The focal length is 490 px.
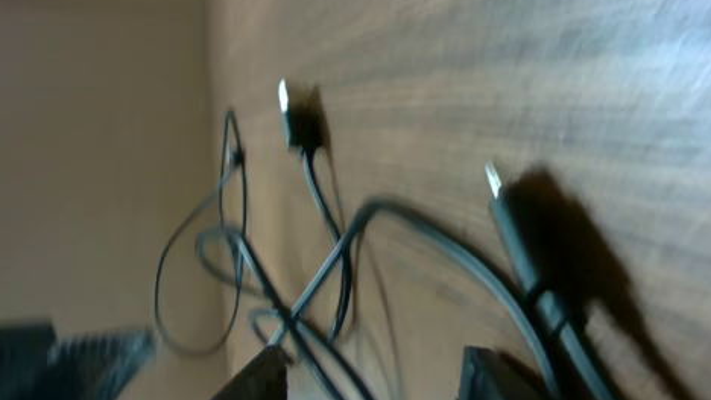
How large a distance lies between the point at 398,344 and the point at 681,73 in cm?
10.2

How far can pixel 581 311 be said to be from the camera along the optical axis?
0.072 meters

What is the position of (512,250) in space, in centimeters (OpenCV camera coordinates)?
(2.5, 0.8, 7.7)

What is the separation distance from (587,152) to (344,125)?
0.105 meters

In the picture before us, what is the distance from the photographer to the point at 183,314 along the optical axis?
2.416ft

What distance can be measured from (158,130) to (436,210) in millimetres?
672

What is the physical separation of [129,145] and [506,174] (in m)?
0.705

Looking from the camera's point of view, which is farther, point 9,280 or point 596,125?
point 9,280

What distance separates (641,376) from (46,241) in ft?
2.565

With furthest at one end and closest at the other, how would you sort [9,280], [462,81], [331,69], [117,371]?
[9,280], [117,371], [331,69], [462,81]

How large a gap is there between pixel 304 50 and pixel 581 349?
16.7 cm

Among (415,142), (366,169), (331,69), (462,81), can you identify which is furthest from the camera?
(331,69)

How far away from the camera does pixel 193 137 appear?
28.29 inches

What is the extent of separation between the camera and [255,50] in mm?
315

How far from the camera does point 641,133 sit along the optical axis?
5.9 centimetres

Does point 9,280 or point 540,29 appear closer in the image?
point 540,29

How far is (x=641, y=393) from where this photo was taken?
6.2 cm

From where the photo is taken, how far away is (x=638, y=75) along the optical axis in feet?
0.192

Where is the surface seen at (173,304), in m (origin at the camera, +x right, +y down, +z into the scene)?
(-0.262, 0.151, 0.731)

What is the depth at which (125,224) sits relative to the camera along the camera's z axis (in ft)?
2.352

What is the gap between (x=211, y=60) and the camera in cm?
62.9

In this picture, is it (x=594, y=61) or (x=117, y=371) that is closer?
(x=594, y=61)

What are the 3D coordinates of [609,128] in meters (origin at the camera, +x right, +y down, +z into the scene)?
(0.034, -0.010, 0.063)
